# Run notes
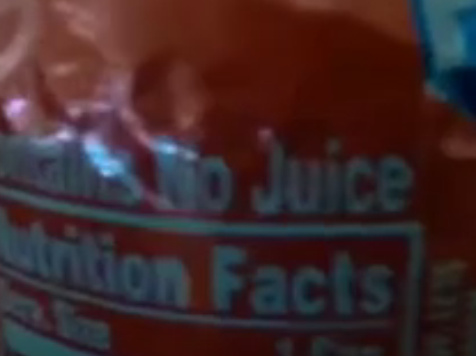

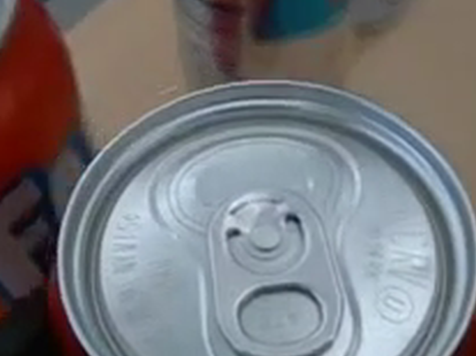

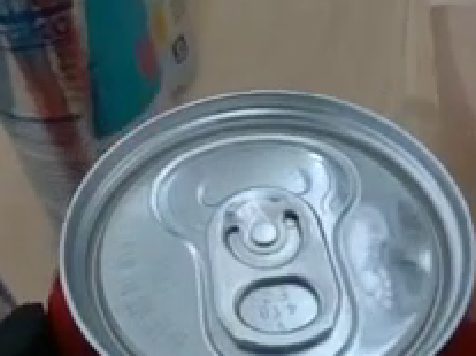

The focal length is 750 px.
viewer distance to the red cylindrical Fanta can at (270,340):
3.4 inches.
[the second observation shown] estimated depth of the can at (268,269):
3.6 inches.
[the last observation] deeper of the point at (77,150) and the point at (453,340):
The point at (77,150).
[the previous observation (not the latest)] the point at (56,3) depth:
71.5 inches.
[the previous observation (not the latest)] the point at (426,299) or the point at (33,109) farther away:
The point at (33,109).
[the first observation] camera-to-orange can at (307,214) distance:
2.2 inches.
